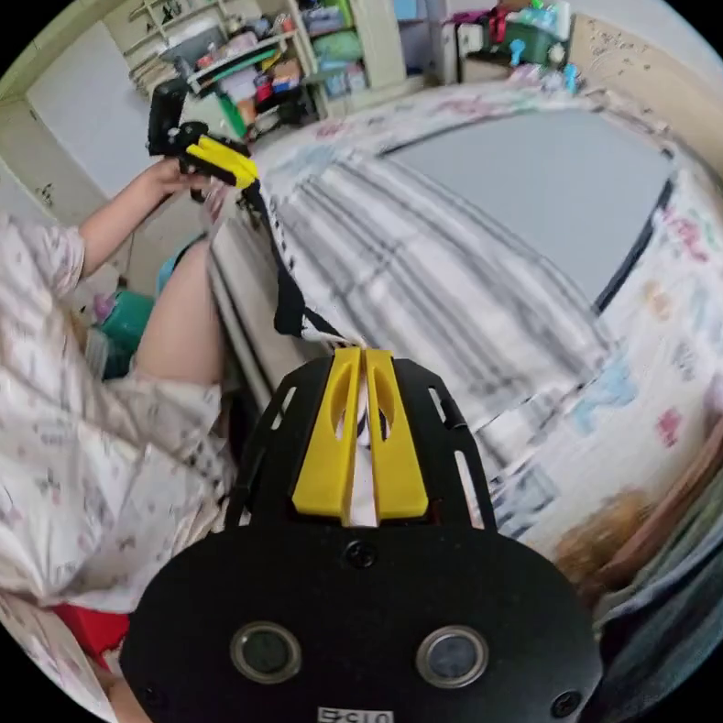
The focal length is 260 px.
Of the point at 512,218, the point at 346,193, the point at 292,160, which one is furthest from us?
the point at 292,160

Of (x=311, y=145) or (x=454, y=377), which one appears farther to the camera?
(x=311, y=145)

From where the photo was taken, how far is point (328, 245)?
0.40 m

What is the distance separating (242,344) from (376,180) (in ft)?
1.35

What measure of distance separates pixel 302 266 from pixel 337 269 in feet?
0.21

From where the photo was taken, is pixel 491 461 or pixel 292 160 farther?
pixel 292 160

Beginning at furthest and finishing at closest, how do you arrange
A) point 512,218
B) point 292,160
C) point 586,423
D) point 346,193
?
point 292,160 > point 346,193 > point 512,218 > point 586,423

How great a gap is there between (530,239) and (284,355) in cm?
41.2

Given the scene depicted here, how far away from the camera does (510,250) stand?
0.33 metres

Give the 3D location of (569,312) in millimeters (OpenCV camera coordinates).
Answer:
(283, -66, 282)

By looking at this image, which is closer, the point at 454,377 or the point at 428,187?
the point at 454,377

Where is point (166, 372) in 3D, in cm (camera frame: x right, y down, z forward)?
(-42.2, 2.5, 46.5)

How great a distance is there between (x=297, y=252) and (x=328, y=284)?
104 mm

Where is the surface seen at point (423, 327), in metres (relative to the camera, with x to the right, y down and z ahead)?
(0.078, -0.042, 0.315)

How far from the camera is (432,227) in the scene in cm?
36.9

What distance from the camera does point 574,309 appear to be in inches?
11.08

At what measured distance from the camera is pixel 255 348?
0.36 meters

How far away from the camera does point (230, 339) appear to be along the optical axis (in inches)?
15.23

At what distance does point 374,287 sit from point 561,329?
0.26 meters

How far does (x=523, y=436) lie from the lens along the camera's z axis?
258 mm

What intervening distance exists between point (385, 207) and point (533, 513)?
0.51 metres

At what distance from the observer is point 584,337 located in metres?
0.27

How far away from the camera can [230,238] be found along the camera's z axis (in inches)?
19.28
